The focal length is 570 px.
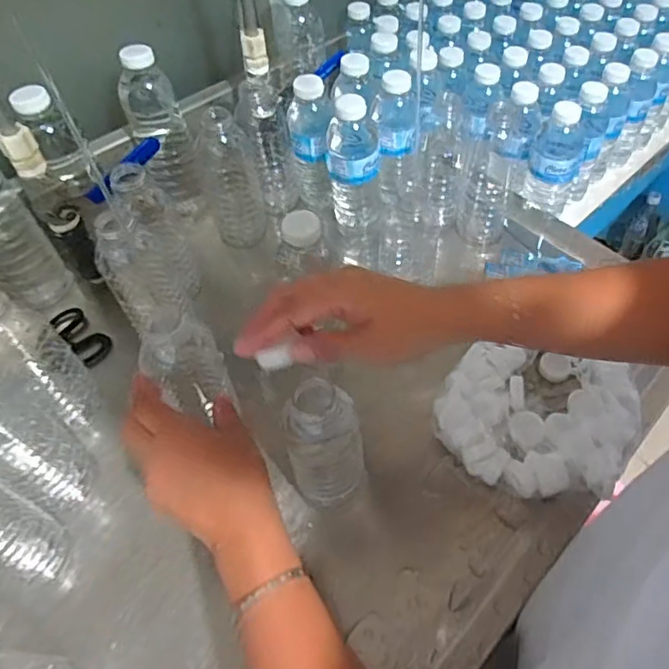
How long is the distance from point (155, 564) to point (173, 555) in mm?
14

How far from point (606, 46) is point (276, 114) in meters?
0.446

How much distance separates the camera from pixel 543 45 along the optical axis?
0.676 metres

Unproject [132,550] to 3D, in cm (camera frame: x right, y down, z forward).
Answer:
(-16.1, 17.2, 52.7)

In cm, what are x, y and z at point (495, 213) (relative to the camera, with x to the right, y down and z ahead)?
(20.2, -15.2, 67.2)

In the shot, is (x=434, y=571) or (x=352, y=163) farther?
(x=352, y=163)

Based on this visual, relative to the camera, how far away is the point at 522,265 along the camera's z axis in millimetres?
639

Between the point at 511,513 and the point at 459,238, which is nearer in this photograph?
the point at 511,513

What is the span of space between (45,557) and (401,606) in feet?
0.930

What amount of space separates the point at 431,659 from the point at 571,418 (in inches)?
8.61

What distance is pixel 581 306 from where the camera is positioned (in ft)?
1.235

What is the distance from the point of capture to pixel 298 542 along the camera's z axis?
1.674 feet

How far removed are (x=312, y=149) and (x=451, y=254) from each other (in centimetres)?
20.6

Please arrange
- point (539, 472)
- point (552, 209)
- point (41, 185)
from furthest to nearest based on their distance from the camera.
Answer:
point (552, 209) > point (41, 185) > point (539, 472)

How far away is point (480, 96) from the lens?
70.2 centimetres

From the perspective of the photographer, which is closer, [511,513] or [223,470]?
[223,470]

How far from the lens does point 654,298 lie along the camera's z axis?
14.56 inches

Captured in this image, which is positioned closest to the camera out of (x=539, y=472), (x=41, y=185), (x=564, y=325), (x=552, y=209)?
(x=564, y=325)

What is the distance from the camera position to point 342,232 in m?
0.693

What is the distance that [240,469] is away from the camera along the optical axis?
427mm

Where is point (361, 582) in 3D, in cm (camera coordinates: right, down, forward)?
(2.7, 19.5, 49.4)

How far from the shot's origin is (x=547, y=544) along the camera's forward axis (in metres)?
0.476

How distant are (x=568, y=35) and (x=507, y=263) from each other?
14.01 inches
